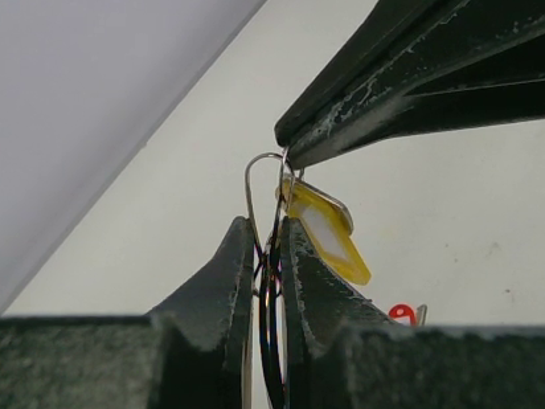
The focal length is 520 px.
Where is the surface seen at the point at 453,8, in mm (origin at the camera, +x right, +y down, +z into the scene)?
(37, -40, 102)

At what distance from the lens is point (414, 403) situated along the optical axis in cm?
3.6

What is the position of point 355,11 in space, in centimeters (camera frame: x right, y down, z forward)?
(11.6, -27.1, 70.9)

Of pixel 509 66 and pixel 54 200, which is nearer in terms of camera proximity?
pixel 509 66

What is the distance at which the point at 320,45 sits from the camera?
2.271 ft

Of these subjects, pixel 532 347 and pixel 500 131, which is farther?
pixel 500 131

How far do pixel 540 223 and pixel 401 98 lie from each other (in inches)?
14.53

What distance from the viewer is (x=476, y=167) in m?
0.49

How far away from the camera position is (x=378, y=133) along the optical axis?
0.14 metres

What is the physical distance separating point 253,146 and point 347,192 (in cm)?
14.8

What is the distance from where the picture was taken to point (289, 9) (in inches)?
30.56

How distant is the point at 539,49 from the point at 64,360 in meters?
0.12

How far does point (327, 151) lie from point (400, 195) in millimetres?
382

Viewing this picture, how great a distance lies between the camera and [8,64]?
0.57 metres

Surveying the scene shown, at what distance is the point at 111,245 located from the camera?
61.4cm

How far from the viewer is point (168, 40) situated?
72.9cm

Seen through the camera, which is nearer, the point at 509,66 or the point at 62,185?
the point at 509,66

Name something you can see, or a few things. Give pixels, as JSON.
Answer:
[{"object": "keyring", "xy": [253, 185]}, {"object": "yellow key", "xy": [330, 237]}]
